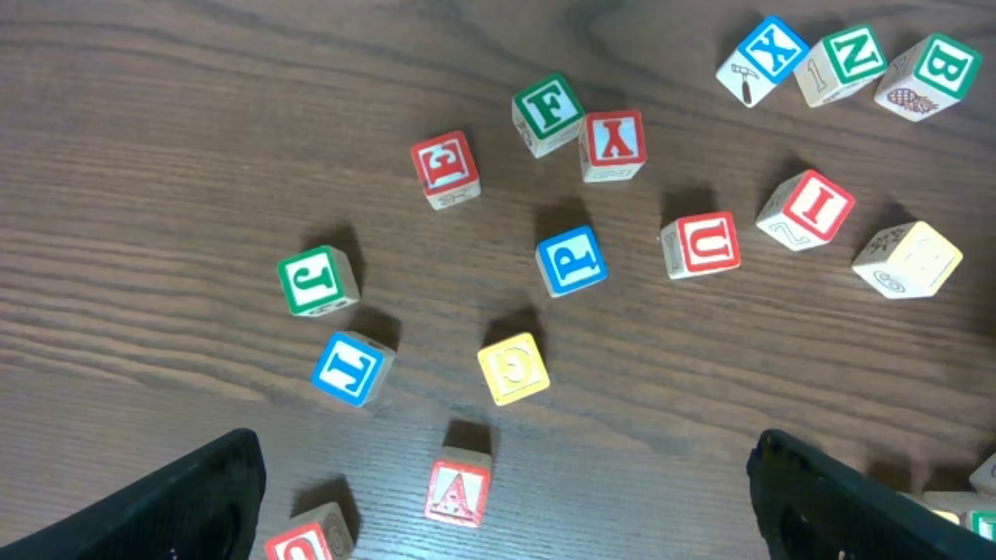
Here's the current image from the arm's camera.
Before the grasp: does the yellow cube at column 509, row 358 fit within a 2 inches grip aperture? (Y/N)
Y
